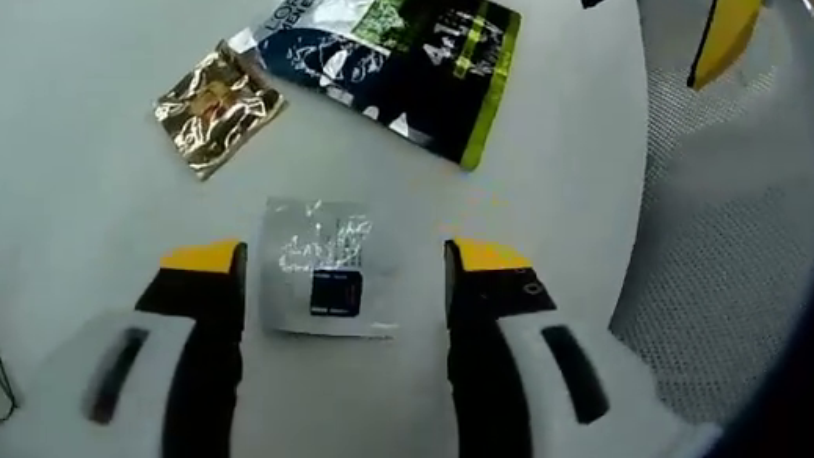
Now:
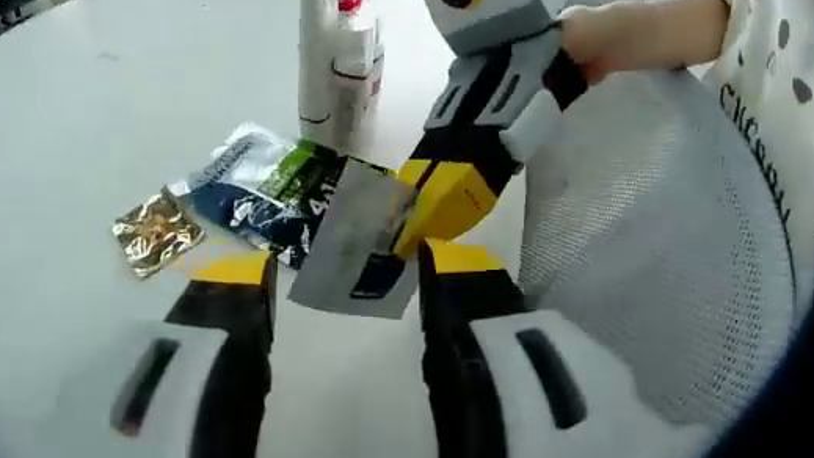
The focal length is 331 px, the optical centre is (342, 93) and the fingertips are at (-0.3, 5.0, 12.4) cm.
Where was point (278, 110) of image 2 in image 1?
out of view
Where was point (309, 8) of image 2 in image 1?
out of view
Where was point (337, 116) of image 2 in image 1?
out of view
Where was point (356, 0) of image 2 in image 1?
out of view
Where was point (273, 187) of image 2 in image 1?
[372, 29]
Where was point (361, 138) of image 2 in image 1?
out of view
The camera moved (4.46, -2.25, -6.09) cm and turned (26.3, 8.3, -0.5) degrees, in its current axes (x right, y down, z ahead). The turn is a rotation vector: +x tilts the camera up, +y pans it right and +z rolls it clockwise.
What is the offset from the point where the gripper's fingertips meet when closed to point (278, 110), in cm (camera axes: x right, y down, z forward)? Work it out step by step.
Same point in image 1: out of view, so can't triangulate
Depth by eye: about 35.0 cm
Right of the camera: about -6.9 cm
Down from the camera: about 1.9 cm
From the fingertips = (right, down, depth) - fingertips = (-6.9, 1.9, 35.0) - (-0.3, 5.0, 12.4) = (-6.6, -3.1, 22.6) cm
Between the fingers? no
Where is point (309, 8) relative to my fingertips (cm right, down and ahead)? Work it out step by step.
Same point in image 1: out of view, so can't triangulate
Depth by eye: about 22.9 cm
Right of the camera = (x - centre x) * depth / focal length = (309 - 342) * 22.9 / 331 = -2.3 cm
Down from the camera = (y - centre y) * depth / focal length = (8 - 93) * 22.9 / 331 = -5.9 cm
From the fingertips = (right, down, depth) - fingertips = (-2.3, -5.9, 22.9) - (-0.3, 5.0, 12.4) = (-2.0, -10.9, 10.5) cm
Between the fingers? no
